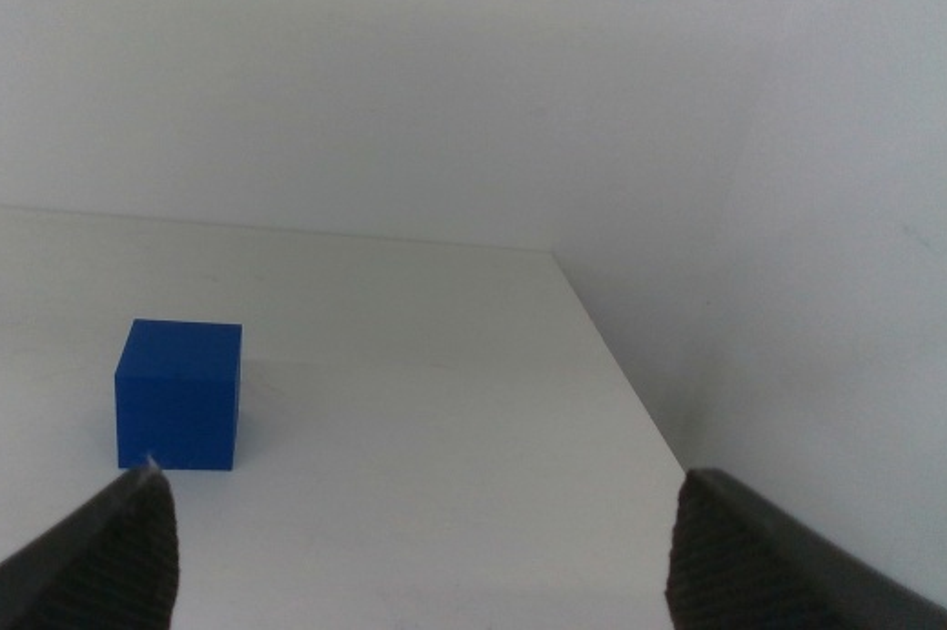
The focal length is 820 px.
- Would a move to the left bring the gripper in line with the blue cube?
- Yes
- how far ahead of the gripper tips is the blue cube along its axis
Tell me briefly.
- 0.226 m ahead.
